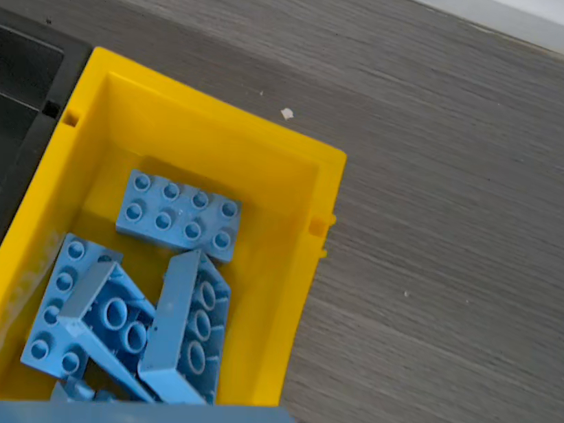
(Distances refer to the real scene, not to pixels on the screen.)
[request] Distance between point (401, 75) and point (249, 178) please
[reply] 6.0 in
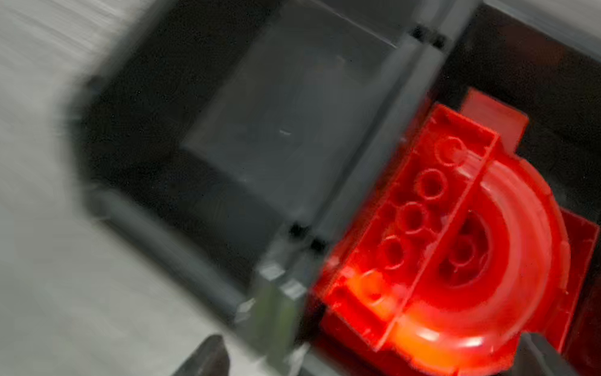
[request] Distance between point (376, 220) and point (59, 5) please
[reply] 11.0 in
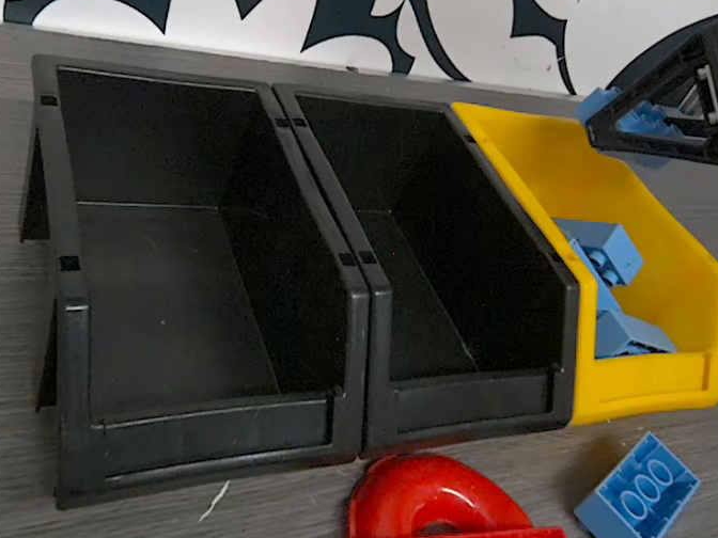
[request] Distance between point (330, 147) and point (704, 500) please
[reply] 10.9 in
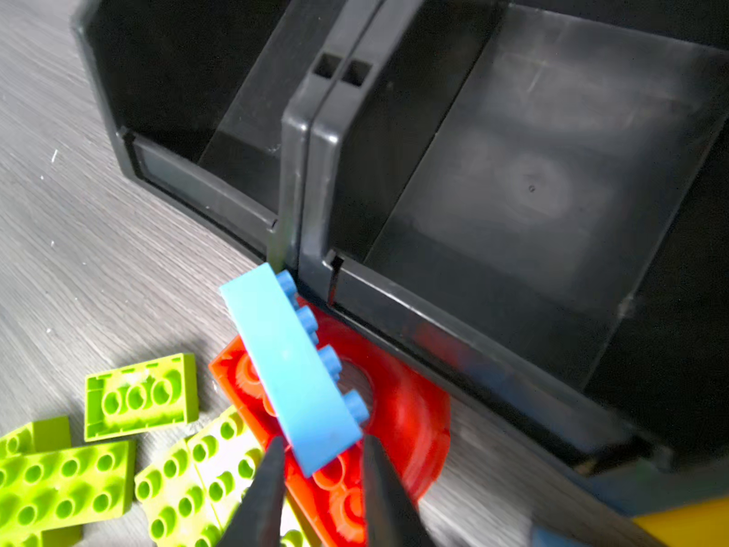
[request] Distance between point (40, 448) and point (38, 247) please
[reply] 5.1 in
